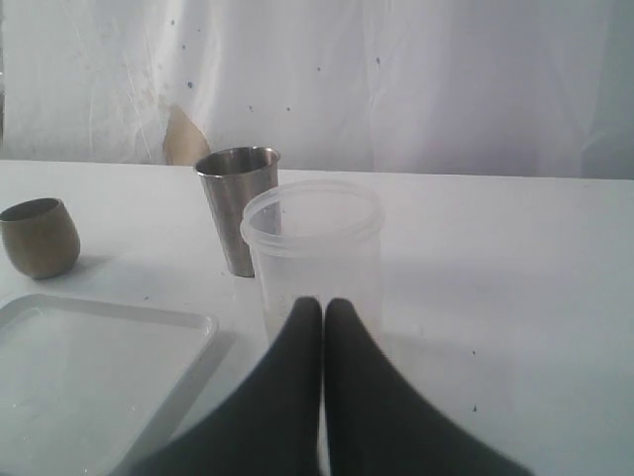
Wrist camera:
Prompt: I need to know: is the little wooden cup near (40, 237) over 9 inches from the camera? Return a boolean.
Response: true

Prompt: Looking at this photo, is the point at (588, 139) or the point at (197, 357) farther from where the picture was taken? Reply in plain English.
Response: I'd go with the point at (588, 139).

Prompt: depth from camera for the point at (235, 325)
Answer in inches. Reply in plain English.
Response: Approximately 18.0 inches.

Prompt: Does the camera see the point at (502, 114) from a shorter distance than the point at (438, 317)? Return a boolean.
Response: false

Prompt: The point at (227, 21) is how far from the little wooden cup near (40, 237) (inches)? Reply in plain English.
Response: Just about 18.3 inches.

Prompt: Tell me the distance between the camera and the point at (227, 21). Answer in inches. Reply in plain English.
Response: Around 32.0 inches.

Prompt: Compute the depth of the point at (479, 203) in camera coordinates. Answer in inches. Reply in plain English.
Response: Its depth is about 25.8 inches.

